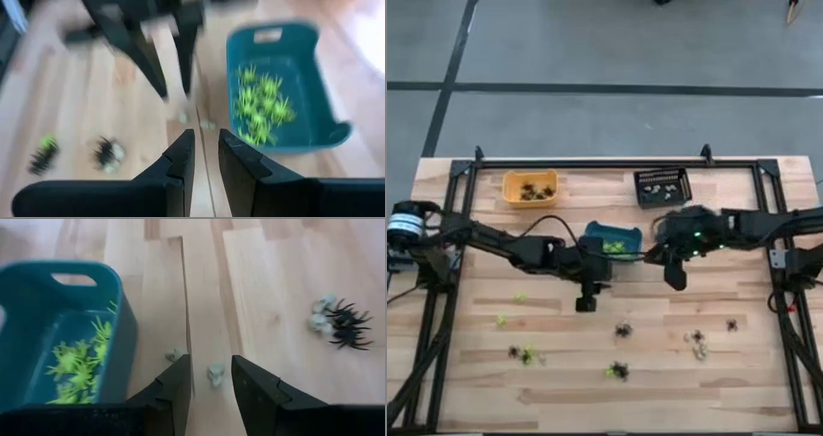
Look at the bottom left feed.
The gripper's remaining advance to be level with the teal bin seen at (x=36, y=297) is 59 millimeters.
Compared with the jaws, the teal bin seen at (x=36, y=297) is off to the left.
